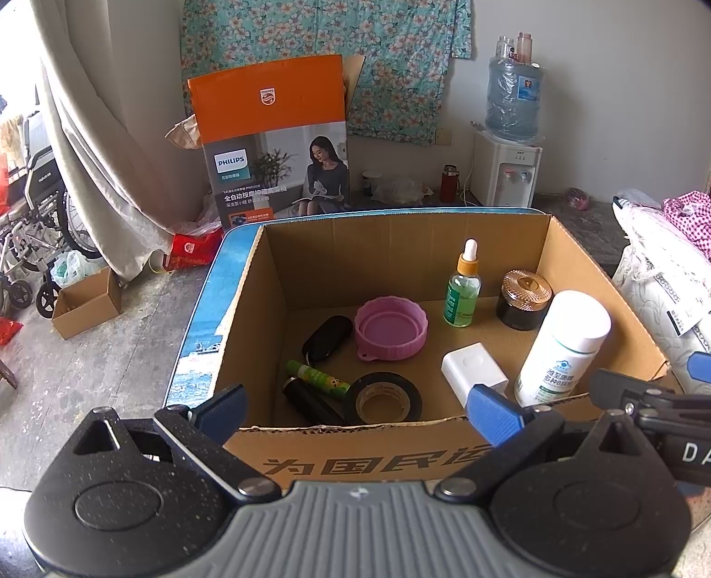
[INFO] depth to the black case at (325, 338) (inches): 13.5
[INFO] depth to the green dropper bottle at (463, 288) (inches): 13.0
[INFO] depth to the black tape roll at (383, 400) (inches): 11.4
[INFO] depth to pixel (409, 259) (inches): 14.1
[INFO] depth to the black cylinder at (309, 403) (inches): 10.9
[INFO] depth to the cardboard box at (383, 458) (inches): 7.3
